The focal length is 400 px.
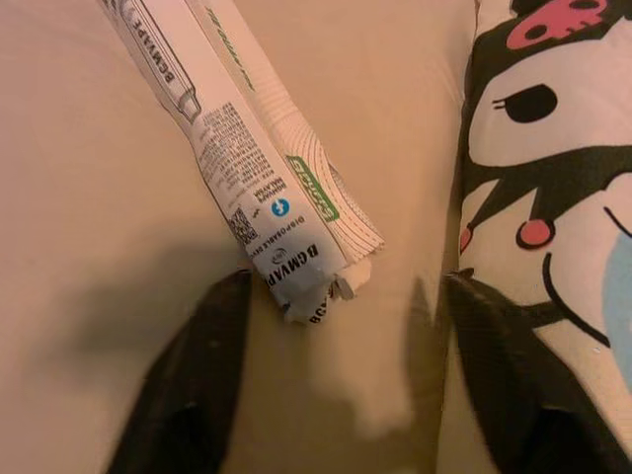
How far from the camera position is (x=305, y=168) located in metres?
0.120

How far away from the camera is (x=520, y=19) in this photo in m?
0.172

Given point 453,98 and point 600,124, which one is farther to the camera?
point 453,98

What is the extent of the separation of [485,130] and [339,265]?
82mm

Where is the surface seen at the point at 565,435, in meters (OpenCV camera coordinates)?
(0.041, 0.035, 0.066)

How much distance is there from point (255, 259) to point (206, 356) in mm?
40

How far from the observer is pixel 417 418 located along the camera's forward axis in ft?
0.367

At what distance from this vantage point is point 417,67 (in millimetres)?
167

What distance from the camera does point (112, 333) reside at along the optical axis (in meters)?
0.093

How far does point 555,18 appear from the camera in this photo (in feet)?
0.514

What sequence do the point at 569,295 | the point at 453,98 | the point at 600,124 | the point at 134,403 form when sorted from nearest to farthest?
1. the point at 134,403
2. the point at 569,295
3. the point at 600,124
4. the point at 453,98

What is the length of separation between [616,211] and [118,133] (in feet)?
0.439

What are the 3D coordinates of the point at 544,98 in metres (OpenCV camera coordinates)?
(0.075, -0.044, 0.133)

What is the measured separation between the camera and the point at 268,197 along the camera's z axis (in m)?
0.108

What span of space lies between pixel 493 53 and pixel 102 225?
166mm

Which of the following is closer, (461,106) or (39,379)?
(39,379)

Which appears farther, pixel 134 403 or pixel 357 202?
pixel 357 202

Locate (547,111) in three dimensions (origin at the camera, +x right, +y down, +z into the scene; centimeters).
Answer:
(7.4, -3.9, 13.0)

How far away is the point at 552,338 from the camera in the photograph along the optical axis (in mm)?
92

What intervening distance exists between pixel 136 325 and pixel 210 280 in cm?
2.1

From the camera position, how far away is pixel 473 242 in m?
0.125

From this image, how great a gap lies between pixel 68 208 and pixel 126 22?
62 millimetres

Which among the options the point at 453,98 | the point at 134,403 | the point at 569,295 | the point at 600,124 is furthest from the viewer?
the point at 453,98
